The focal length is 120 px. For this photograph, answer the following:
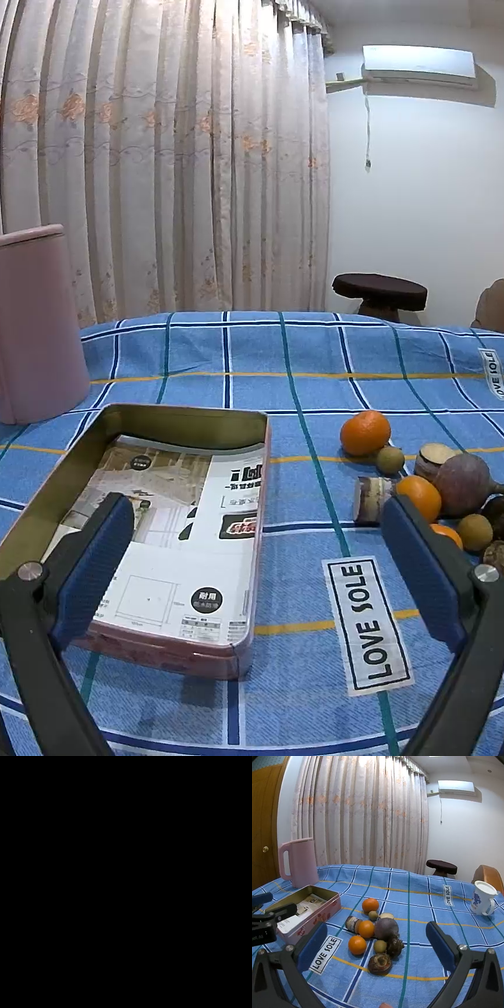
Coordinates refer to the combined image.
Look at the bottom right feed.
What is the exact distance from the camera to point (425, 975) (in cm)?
14.2

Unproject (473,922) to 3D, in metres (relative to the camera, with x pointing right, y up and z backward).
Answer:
(0.293, -0.117, -0.260)

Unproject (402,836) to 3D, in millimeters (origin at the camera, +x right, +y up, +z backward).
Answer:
(406, 759, -1837)

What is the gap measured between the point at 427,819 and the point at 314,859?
8.167ft

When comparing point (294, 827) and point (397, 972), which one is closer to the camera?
point (397, 972)

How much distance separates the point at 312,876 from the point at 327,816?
849 millimetres

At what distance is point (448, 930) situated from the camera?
0.793 ft

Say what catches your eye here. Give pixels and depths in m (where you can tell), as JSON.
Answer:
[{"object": "pink kettle", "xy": [299, 863], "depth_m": 0.420}, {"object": "white printed mug", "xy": [483, 898]}, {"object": "pink tin box", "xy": [317, 918]}, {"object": "stool", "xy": [441, 867], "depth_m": 1.830}, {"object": "big purple round fruit", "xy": [386, 929], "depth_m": 0.208}]

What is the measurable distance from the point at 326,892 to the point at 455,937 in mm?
388

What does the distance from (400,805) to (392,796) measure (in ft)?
0.755

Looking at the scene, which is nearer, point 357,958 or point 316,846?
point 357,958

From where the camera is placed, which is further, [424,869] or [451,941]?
[424,869]

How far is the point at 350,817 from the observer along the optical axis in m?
1.180

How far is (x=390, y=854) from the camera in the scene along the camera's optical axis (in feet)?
5.643

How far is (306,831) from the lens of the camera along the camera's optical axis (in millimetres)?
850

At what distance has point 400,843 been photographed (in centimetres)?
180.9

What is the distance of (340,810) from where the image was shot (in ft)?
3.318

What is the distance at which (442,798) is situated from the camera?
71.68 inches
